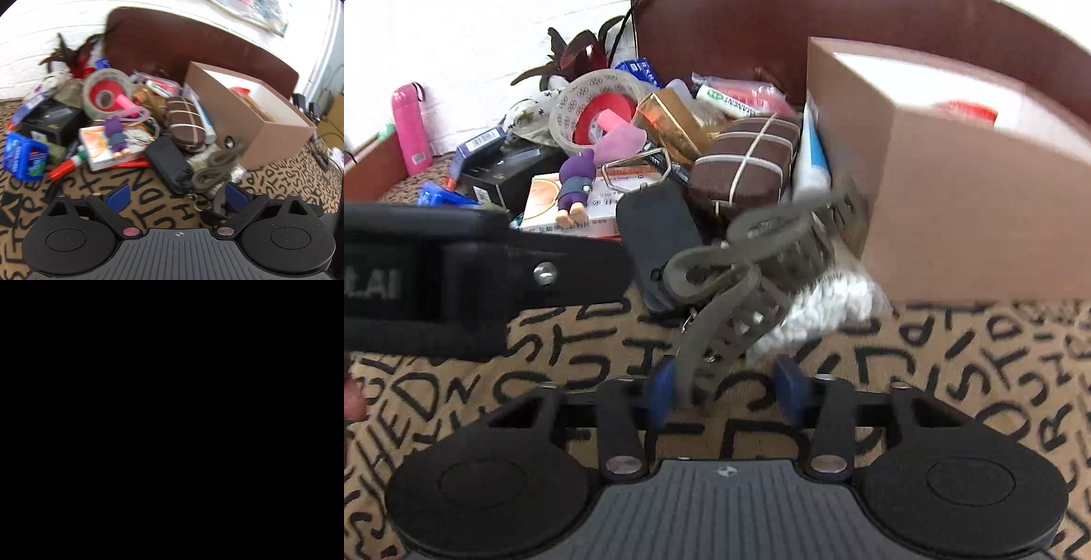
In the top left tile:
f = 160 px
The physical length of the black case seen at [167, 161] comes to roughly 8.3 cm.
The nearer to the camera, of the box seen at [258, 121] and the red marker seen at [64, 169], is the red marker.
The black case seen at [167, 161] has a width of 4.7 cm.
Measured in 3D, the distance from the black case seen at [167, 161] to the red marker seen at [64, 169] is 14.3 cm.
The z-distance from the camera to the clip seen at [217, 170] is 20.0 cm.
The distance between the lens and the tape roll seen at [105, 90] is 25.9 cm.
